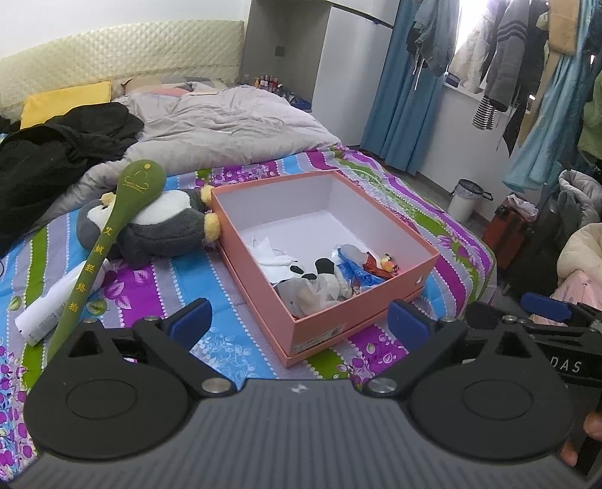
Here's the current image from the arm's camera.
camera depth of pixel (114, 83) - 131.5 cm
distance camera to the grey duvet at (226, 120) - 100.6 cm
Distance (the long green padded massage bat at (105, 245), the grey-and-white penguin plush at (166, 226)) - 11.8 cm
